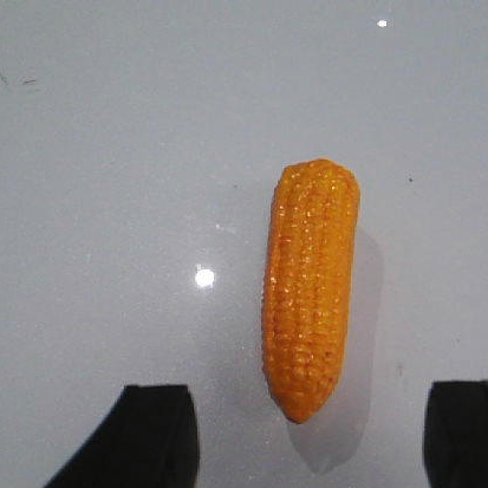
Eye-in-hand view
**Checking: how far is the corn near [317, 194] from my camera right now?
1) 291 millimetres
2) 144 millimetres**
1

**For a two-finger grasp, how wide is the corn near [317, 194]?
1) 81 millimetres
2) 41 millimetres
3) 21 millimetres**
2

